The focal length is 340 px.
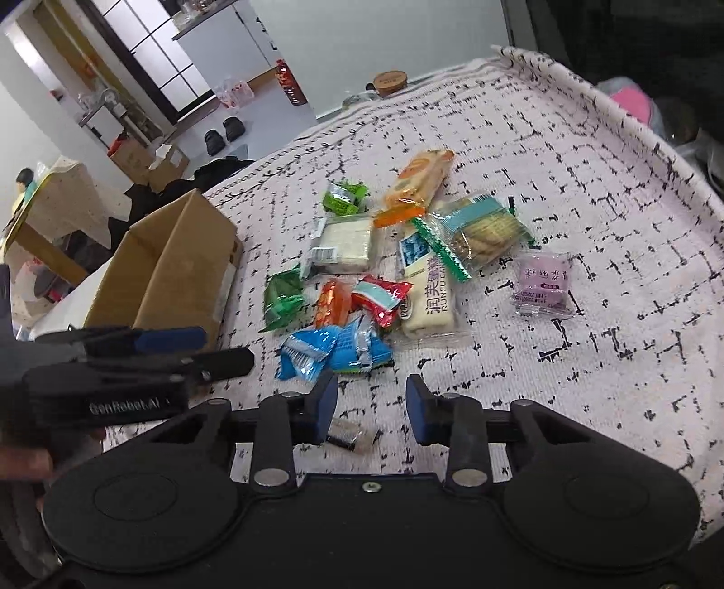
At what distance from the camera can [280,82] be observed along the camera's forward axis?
1.46 meters

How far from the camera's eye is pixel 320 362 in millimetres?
235

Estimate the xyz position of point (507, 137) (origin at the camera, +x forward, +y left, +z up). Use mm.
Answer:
(304, -141, 166)

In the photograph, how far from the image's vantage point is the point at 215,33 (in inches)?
64.37

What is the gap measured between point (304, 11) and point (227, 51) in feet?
4.53

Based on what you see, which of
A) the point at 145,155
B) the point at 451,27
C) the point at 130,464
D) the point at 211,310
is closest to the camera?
the point at 130,464

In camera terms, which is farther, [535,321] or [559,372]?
[535,321]

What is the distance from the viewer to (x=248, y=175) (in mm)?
473

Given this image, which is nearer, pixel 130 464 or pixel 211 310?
pixel 130 464

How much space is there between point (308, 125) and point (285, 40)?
462mm

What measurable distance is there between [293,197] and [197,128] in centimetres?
251.3

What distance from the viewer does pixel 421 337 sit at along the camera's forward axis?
0.24 meters

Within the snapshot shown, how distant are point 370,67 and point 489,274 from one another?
1.29 m

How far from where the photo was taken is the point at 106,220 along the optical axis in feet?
3.38

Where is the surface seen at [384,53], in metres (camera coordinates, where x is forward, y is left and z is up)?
(1.103, -0.050, 0.984)

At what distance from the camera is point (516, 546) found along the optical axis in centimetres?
3.8

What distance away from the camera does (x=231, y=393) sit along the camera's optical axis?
0.28 meters

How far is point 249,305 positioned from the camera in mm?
336

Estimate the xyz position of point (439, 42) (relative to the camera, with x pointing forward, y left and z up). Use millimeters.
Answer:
(1072, -275, 1040)

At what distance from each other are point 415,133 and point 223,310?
0.29 meters

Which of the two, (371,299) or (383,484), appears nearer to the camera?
(383,484)

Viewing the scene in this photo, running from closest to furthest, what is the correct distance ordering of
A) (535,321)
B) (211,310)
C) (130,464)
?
(130,464) < (535,321) < (211,310)

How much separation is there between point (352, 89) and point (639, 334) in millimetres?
1421
